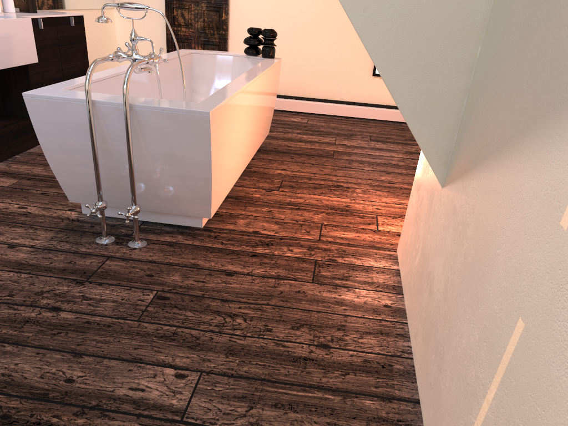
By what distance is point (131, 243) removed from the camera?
230cm

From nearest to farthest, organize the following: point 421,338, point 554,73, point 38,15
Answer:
point 554,73
point 421,338
point 38,15

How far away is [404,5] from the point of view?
1411 millimetres

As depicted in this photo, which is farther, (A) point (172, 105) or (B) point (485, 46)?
(A) point (172, 105)

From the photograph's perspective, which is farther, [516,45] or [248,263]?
[248,263]

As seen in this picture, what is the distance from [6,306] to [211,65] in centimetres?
266

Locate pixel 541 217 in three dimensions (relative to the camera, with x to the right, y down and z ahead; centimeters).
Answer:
(45, -3, 85)

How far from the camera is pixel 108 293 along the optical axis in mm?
1933

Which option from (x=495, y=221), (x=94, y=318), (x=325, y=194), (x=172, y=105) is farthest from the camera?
(x=325, y=194)

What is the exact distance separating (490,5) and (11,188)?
259 centimetres

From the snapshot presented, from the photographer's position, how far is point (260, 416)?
145cm

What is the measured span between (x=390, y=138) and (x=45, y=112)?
10.3ft

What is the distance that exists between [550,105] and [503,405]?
0.56 metres

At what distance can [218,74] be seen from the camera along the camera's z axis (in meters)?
3.91

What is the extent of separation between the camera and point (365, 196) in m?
3.09

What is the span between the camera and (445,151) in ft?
5.19

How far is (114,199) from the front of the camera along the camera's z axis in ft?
7.88

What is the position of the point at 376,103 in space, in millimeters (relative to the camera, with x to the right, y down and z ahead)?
(989, -1376, 5233)

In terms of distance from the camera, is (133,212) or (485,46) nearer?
(485,46)

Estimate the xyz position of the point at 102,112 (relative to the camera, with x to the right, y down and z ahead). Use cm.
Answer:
(-75, -50, 205)

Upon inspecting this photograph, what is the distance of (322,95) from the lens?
5272mm

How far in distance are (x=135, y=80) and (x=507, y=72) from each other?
7.55 ft

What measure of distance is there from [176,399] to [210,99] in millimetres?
1320
